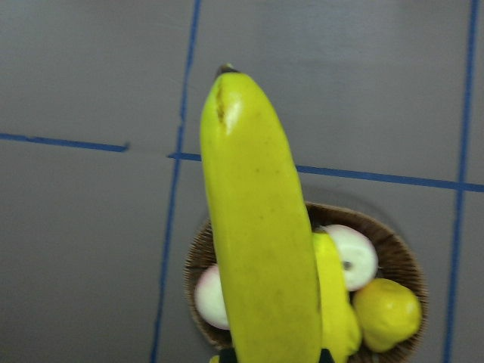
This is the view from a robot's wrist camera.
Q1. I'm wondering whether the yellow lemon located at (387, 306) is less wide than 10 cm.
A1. Yes.

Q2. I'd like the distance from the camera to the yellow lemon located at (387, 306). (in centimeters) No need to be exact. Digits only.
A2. 40

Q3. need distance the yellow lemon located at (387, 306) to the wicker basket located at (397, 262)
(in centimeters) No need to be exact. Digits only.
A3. 7

